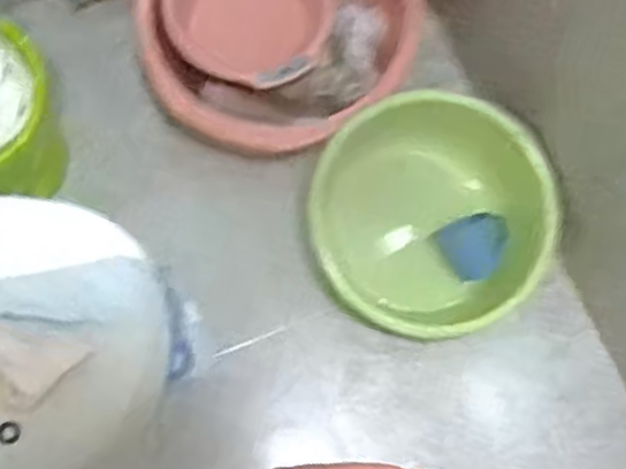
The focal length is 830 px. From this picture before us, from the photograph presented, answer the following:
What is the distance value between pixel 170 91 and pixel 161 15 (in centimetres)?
11.3

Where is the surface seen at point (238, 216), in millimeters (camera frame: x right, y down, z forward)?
(-115, -27, 1283)

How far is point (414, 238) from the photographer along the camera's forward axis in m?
1.288

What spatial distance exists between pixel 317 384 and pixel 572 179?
469mm

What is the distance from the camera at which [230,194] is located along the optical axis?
128.7 centimetres

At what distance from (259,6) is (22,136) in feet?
1.463

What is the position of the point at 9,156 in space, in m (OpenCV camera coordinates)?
(-0.404, -0.104, 1.082)

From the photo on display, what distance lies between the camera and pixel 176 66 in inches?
50.07

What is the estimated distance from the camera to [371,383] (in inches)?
49.34

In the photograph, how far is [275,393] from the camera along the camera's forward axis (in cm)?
126.1

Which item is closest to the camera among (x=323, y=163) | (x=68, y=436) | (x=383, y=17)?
(x=68, y=436)

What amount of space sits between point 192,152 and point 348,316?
35.1 cm

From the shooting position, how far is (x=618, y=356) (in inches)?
48.72

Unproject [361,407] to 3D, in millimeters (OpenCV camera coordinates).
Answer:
(73, 260, 1252)

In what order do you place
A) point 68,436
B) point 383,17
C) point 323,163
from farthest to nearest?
point 383,17 → point 323,163 → point 68,436

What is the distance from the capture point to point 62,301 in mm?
851

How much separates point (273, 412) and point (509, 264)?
415 mm

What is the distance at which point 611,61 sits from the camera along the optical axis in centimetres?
111.4

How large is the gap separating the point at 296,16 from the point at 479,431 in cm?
70.1

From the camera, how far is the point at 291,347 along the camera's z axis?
1.259 m

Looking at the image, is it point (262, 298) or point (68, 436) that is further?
point (262, 298)

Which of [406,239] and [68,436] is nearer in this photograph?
[68,436]

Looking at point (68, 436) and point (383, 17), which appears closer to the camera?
point (68, 436)
